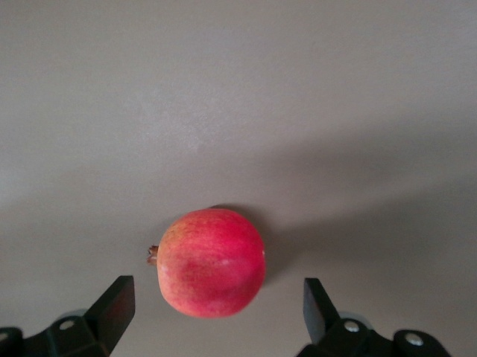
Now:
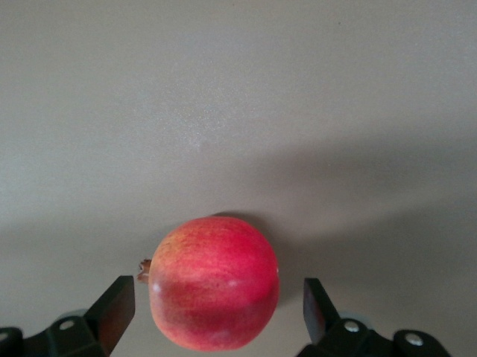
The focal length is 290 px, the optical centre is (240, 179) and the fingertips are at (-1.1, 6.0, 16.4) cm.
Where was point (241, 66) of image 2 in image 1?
[233, 78]
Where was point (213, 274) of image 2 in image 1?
[210, 254]
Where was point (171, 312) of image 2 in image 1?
[176, 285]
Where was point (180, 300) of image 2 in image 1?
[183, 275]
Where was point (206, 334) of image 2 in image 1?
[205, 302]
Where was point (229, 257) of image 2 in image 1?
[222, 241]
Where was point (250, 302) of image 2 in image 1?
[240, 276]
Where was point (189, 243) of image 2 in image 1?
[190, 230]
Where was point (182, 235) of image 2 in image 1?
[183, 224]
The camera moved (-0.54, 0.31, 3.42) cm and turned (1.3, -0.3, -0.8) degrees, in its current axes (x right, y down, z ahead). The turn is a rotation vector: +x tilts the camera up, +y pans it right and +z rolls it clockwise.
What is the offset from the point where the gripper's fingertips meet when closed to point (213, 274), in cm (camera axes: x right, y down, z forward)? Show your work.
In image 1: (210, 254)
Lens distortion: small
Corrected for the turn = (210, 254) rotated by (-1.3, 0.3, 0.8) degrees = (210, 261)
Disparity in y = 261 - 274 = -13 px
Pixels from centre = 261 - 179 = 82 px
Depth = (focal length · move down - pixels from centre · move ahead) / disparity = (290 · 0.31 - 82 · 3.42) / (-13) = (89.9 - 280.44) / (-13) = -190.54 / (-13) = 14.7 cm
Right of the camera = (x - centre x) · depth / focal length = (213 - 240) · 14.7 / 290 = -1.4 cm
Down from the camera = (y - centre y) · depth / focal length = (274 - 179) · 14.7 / 290 = 4.8 cm
From the fingertips = (right, down, depth) - fingertips = (-1.4, 4.8, 14.7) - (-1.1, 6.0, 16.4) = (-0.3, -1.2, -1.7) cm
Would closing now pinch that exact spot? maybe
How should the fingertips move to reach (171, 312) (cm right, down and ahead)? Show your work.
In image 1: (176, 285)
Lens distortion: small
Corrected for the turn = (176, 285) rotated by (-1.3, 0.3, 0.8) degrees = (176, 291)
Disparity in y = 291 - 312 = -21 px
Pixels from centre = 291 - 179 = 112 px
Depth = (focal length · move down - pixels from centre · move ahead) / disparity = (290 · 0.31 - 112 · 3.42) / (-21) = (89.9 - 383.04) / (-21) = -293.14 / (-21) = 14.0 cm
Right of the camera = (x - centre x) · depth / focal length = (171 - 240) · 14.0 / 290 = -3.3 cm
Down from the camera = (y - centre y) · depth / focal length = (312 - 179) · 14.0 / 290 = 6.4 cm
From the fingertips = (right, down, depth) - fingertips = (-3.3, 6.4, 14.0) - (-1.1, 6.0, 16.4) = (-2.2, 0.4, -2.4) cm
Would closing now pinch that exact spot? maybe
